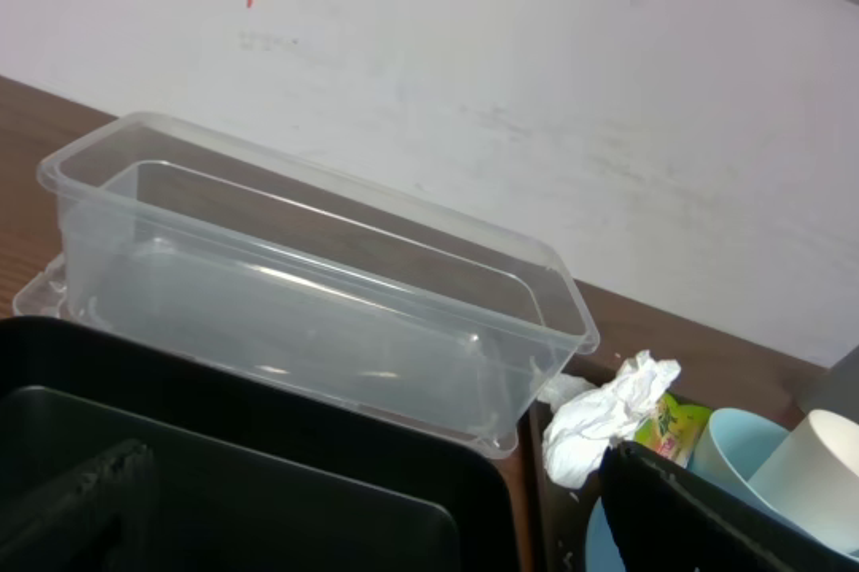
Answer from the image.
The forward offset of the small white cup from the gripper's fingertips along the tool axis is 16 centimetres.
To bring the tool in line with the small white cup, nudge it right.
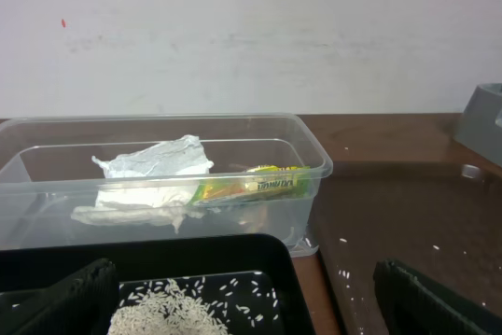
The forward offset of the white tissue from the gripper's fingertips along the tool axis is 16 centimetres.
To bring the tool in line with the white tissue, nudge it left.
